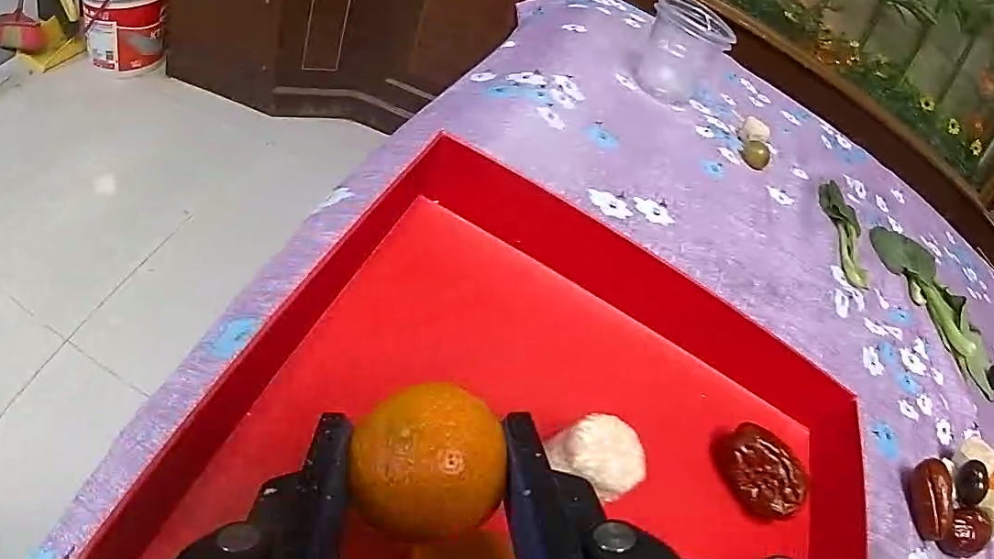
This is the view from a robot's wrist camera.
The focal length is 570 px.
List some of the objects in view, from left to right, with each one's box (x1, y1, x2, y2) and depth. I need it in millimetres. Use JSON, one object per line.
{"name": "white garlic bulb", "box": [545, 413, 646, 503], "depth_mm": 150}
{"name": "brown dried date", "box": [712, 422, 808, 518], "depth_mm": 182}
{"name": "green leafy vegetable", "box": [818, 181, 869, 289], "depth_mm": 412}

